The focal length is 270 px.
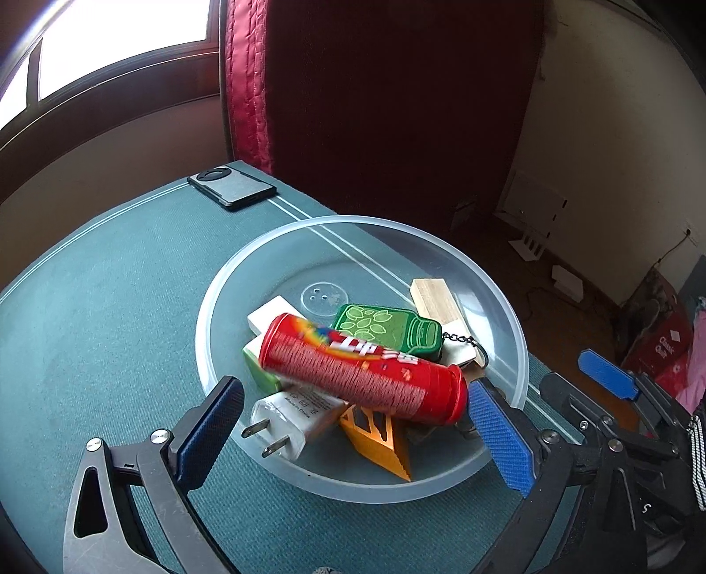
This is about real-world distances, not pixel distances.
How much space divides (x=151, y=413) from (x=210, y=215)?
9.40 inches

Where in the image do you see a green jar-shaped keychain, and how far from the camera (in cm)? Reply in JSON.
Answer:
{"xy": [384, 329], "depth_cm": 15.2}

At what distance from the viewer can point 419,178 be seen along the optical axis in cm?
68.9

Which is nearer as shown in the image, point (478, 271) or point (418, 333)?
point (418, 333)

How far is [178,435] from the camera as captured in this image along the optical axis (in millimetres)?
64

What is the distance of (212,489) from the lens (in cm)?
10.9

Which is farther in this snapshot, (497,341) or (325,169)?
(325,169)

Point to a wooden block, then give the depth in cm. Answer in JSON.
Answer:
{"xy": [437, 296], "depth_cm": 21.5}

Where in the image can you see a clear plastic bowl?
[508, 309]

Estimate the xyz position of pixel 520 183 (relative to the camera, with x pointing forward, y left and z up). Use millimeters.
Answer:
(1502, -1156, 798)

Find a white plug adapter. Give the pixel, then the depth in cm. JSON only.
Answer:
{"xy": [287, 420], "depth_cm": 10.8}

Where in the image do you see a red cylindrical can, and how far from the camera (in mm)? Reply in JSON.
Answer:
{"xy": [366, 367], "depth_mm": 112}

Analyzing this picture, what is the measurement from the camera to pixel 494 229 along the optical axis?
1.736m

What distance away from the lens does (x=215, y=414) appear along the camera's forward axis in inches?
3.14

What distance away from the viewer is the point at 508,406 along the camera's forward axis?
0.269 feet

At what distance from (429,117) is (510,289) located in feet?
3.615

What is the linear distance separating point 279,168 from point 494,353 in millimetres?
394

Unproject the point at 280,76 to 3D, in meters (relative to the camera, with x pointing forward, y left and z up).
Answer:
(0.285, 0.106, 0.322)

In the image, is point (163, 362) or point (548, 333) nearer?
point (163, 362)

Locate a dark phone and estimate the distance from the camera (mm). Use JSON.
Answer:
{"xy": [232, 188], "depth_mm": 322}

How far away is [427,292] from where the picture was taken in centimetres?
21.7

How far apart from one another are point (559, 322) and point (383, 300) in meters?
1.517

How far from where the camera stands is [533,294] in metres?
1.334
